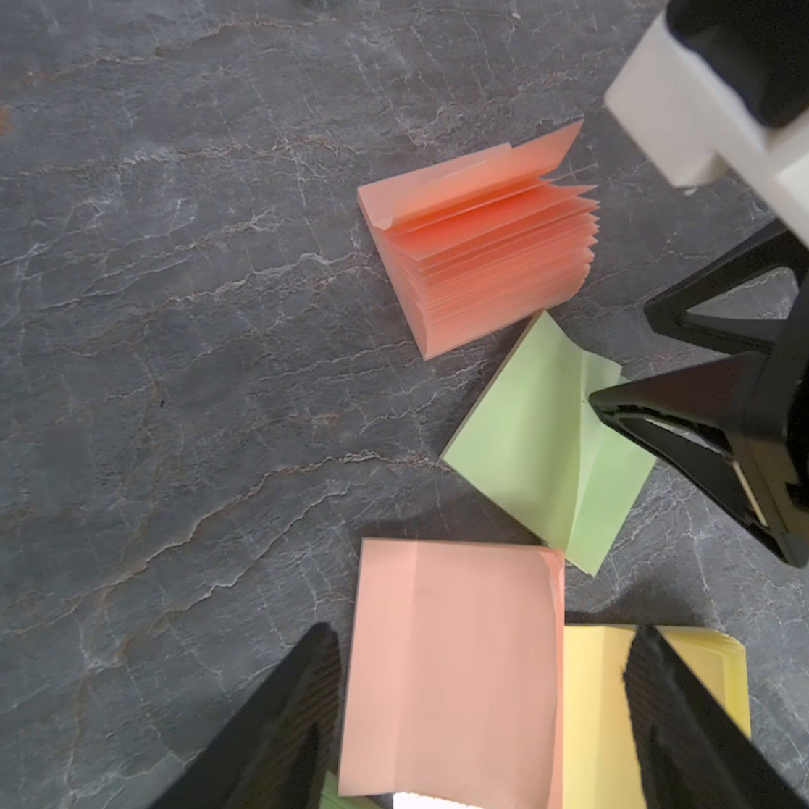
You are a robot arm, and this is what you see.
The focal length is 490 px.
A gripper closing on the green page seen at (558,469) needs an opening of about 81 mm.
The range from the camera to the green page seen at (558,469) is 212 mm.
